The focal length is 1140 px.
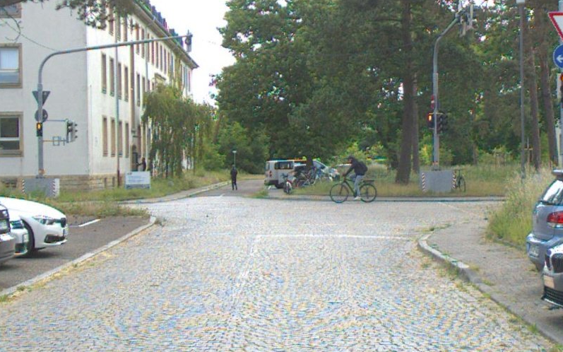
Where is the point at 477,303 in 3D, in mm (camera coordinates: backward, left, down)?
(-13093, -2268, 1402)

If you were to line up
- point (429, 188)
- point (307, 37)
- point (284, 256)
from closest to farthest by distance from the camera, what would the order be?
1. point (284, 256)
2. point (429, 188)
3. point (307, 37)

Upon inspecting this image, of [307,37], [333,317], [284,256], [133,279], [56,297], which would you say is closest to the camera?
[333,317]

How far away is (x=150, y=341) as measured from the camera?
1016 cm

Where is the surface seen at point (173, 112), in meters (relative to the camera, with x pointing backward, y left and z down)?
(-80.03, 7.51, -4.19)

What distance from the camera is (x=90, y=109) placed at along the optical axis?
6152 centimetres

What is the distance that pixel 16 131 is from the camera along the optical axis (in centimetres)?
6400

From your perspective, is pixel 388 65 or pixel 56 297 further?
pixel 388 65

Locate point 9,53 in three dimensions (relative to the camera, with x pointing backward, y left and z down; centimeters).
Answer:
(-6145, 1443, -621)

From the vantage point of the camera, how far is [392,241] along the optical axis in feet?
77.0

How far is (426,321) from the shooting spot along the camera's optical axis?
1130 centimetres

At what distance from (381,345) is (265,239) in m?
14.3

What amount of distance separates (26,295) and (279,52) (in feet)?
176

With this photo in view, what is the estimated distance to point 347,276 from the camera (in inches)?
621

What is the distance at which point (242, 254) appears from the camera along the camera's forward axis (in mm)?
19573

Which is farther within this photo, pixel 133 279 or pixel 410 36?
pixel 410 36

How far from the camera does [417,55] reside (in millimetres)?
53375

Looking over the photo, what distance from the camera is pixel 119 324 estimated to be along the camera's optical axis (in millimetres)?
11477

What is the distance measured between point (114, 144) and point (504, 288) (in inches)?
2264

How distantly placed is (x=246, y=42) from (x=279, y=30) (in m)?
5.83

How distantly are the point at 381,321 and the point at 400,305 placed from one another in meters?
1.23

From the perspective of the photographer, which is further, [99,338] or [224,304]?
[224,304]

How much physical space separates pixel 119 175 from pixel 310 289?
2263 inches
